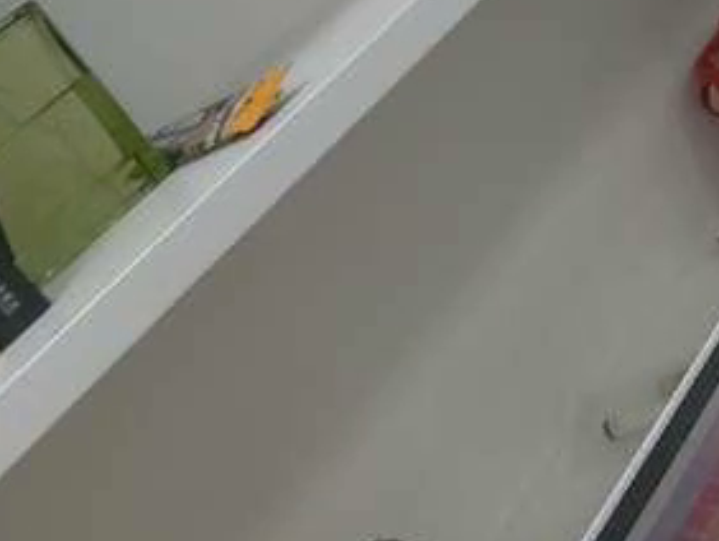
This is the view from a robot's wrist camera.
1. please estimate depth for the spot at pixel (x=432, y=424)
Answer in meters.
0.658 meters or so.
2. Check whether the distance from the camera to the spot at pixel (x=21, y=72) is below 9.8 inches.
No.
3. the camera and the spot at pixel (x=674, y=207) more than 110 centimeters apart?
No.
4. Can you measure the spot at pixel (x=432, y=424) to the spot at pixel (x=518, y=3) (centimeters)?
Roughly 31.6 centimeters.
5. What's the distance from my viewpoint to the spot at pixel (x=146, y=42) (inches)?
22.8 inches from the camera.
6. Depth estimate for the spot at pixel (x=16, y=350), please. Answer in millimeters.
I'd estimate 319 millimeters.
